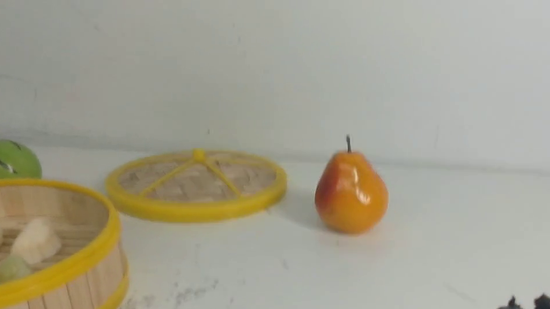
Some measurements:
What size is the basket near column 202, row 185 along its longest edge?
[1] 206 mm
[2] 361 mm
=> [1] 206 mm
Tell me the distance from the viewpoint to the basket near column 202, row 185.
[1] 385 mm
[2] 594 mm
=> [2] 594 mm
